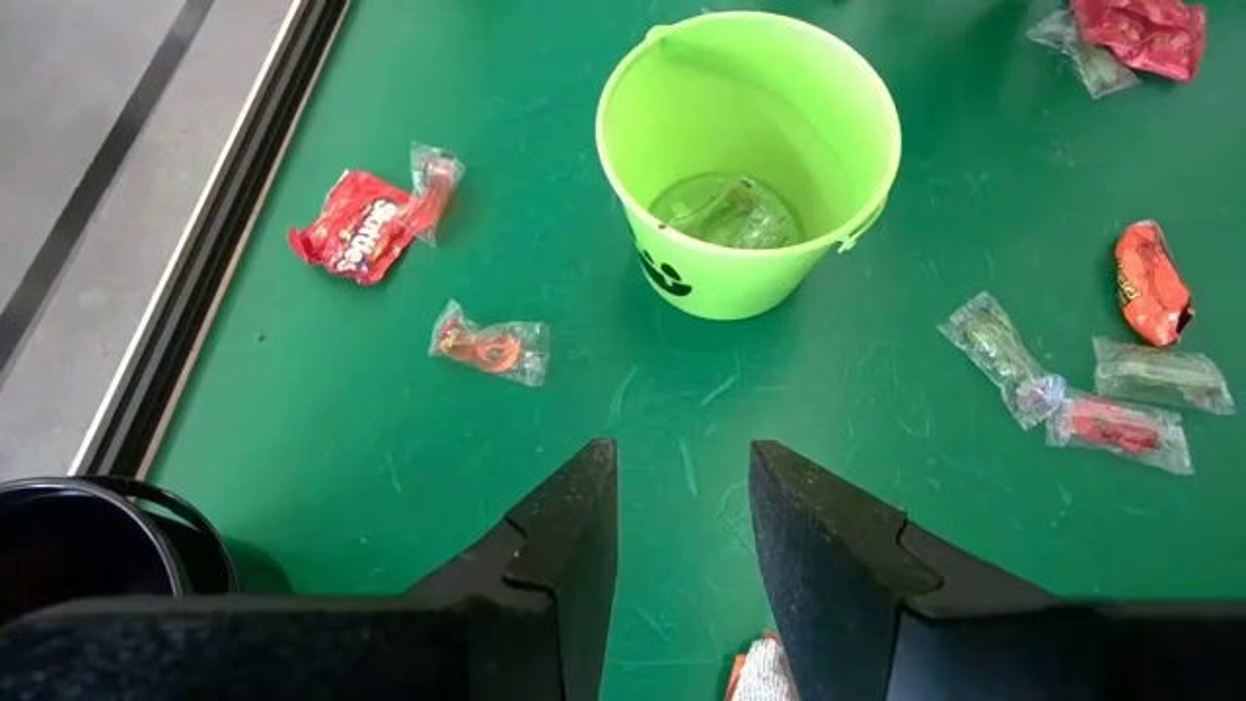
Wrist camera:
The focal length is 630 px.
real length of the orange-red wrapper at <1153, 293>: 74 millimeters
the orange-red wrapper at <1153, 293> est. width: 36 millimeters
